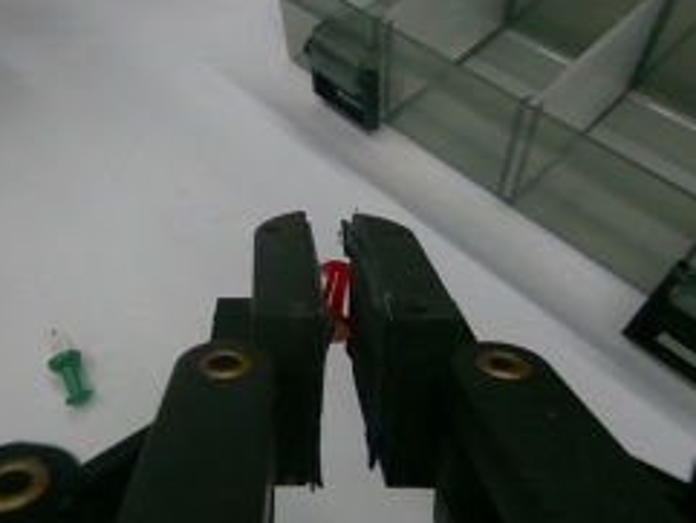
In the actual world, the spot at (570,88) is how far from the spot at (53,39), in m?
Just about 0.197 metres.
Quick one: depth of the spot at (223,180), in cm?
Looks like 19.9 centimetres.
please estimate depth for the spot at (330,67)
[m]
0.188 metres from the camera.
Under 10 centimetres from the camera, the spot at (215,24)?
no
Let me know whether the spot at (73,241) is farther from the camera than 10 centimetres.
yes
